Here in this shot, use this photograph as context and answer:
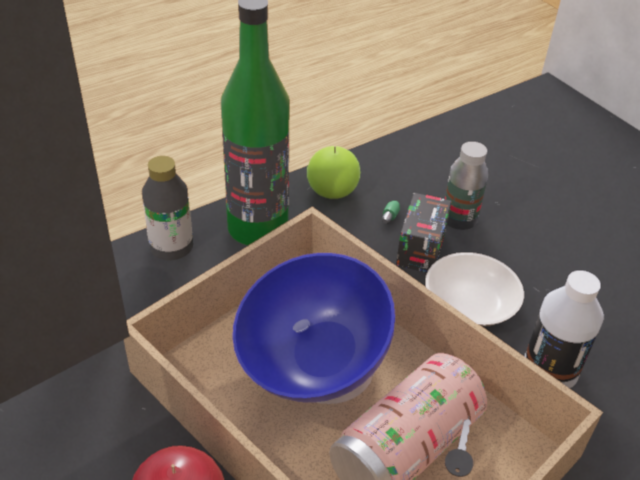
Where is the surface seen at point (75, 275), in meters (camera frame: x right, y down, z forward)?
(-0.187, 0.027, 0.611)

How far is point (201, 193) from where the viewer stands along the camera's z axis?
211.3 centimetres

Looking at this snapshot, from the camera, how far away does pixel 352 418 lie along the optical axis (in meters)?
0.794

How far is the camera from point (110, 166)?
2.180 m

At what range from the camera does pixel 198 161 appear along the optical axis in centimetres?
221.1

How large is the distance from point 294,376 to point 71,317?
9.72 inches

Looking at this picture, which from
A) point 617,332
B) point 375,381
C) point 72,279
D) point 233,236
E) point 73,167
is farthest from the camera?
point 233,236

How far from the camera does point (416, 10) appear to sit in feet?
9.502

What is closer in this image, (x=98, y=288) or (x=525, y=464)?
(x=98, y=288)

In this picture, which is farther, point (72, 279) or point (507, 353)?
point (507, 353)

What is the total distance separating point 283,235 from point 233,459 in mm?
266

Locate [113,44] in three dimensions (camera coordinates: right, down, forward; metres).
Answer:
(-0.686, -0.649, 2.645)

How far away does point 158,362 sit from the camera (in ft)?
2.450

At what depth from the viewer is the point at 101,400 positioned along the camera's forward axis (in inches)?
31.56

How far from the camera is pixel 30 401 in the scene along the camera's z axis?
79.8 centimetres

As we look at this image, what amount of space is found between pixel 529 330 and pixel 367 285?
0.699 feet

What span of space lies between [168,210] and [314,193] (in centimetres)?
22.5
